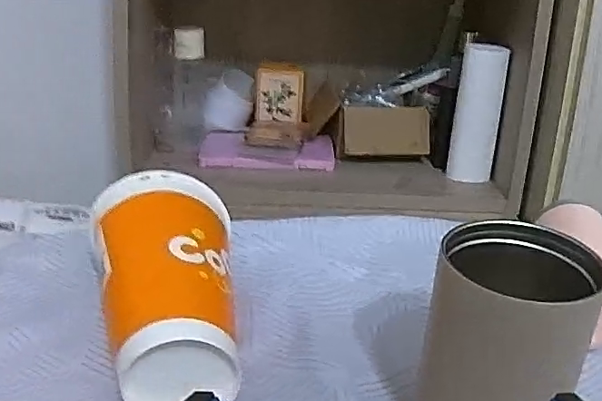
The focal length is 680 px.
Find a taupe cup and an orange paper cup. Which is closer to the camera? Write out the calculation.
Taupe cup: at (538, 281), depth: about 29.4 cm
Orange paper cup: at (160, 229), depth: about 33.8 cm
Compare the depths: 29.4 < 33.8
Closer: taupe cup
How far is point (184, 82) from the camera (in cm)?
84.4
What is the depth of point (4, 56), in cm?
97.2
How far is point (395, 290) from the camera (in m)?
0.436
